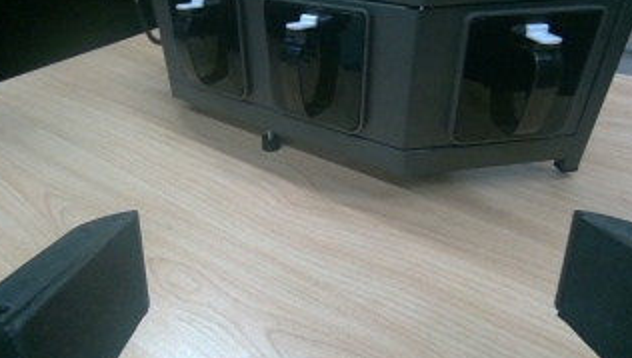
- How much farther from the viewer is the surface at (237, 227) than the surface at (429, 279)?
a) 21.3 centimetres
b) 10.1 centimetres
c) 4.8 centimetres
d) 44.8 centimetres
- c)
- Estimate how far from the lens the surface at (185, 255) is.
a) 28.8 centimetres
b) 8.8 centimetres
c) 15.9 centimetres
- a)
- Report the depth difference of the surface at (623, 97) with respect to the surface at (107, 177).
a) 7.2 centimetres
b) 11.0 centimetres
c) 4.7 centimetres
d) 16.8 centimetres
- a)
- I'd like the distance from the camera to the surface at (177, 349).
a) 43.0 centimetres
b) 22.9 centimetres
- b)
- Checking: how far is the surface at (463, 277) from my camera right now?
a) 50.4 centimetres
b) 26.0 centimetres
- b)
